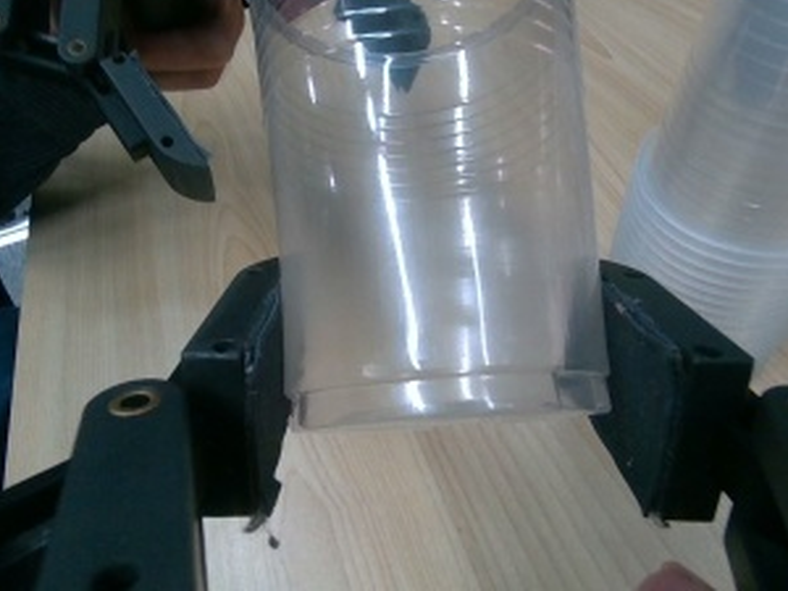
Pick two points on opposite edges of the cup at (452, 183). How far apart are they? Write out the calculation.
Actual size ≈ 4.8 cm
Edge pixels: (274, 199), (590, 171)
Apparent size = sqrt((590 - 274)^2 + (199 - 171)^2) = 317 px
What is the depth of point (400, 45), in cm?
7.6
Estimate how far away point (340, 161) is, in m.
0.079
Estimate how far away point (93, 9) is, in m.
0.157
